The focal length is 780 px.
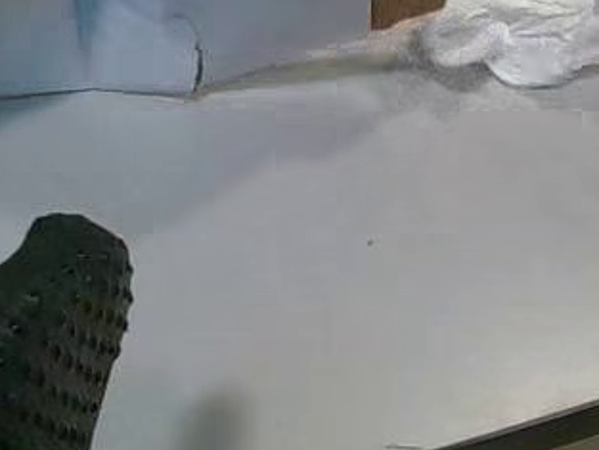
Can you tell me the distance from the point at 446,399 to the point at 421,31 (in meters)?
0.169

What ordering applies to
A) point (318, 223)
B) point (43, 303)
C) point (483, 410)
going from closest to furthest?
point (43, 303) < point (483, 410) < point (318, 223)

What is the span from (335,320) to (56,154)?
10.7 cm

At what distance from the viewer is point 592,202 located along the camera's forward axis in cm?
24.7

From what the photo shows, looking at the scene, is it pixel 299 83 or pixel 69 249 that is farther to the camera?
pixel 299 83

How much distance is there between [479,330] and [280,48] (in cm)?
13.4

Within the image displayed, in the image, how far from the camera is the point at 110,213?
0.744ft

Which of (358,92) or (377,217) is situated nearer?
(377,217)

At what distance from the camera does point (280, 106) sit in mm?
276

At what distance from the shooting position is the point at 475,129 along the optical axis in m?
0.274

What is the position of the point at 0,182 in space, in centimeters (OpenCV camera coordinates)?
(-8.9, -1.3, 23.4)

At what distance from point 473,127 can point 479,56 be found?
43 mm

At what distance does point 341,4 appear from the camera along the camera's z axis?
282 millimetres

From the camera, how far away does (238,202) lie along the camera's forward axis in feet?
0.769

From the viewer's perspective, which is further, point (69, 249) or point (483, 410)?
point (483, 410)

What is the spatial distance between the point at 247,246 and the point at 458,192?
7.2 cm

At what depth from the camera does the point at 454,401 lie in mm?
187

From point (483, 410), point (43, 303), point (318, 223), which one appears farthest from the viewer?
point (318, 223)

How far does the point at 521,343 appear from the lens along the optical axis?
20.1 centimetres

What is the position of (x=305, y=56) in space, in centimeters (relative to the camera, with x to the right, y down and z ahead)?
(0.2, -6.5, 29.4)

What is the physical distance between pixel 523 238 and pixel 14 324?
7.32 inches

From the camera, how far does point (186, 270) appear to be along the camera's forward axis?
0.212 metres

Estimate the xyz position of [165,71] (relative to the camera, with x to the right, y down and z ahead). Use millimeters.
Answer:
(-47, -54, 273)
